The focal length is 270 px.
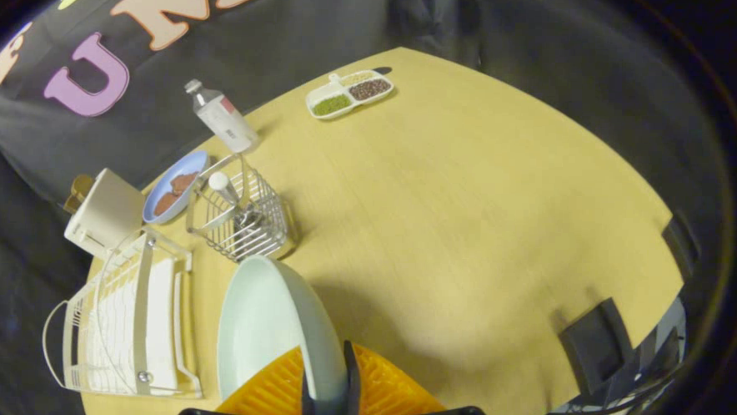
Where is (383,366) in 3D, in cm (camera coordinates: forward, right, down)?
(10.3, 0.9, 8.1)

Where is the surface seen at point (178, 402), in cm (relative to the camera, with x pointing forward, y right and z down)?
(19.8, -24.2, 28.6)

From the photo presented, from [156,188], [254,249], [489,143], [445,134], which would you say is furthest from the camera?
[156,188]

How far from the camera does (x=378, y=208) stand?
11.51 inches

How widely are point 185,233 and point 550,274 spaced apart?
0.51 metres

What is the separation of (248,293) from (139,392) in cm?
16.8

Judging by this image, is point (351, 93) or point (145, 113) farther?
point (145, 113)

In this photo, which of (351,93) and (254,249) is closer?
(254,249)

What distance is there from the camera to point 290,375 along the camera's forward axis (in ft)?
0.30

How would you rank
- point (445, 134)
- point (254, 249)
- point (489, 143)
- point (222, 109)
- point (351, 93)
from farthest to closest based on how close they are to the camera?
point (351, 93)
point (222, 109)
point (445, 134)
point (489, 143)
point (254, 249)

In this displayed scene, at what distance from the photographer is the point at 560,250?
196mm

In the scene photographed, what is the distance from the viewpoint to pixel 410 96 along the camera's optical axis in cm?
41.3

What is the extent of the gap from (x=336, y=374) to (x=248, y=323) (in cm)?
15.7

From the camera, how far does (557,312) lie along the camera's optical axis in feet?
0.54

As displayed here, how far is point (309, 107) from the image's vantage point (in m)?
0.47

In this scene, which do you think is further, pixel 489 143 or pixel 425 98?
pixel 425 98

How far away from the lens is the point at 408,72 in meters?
0.48

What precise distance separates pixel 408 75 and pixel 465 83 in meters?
0.12

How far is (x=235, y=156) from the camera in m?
0.27

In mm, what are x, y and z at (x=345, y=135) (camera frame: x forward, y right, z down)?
(400, -32, -125)

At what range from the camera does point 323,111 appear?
1.435ft

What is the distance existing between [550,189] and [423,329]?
19.9 cm

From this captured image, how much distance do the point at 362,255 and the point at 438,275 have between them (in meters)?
0.08
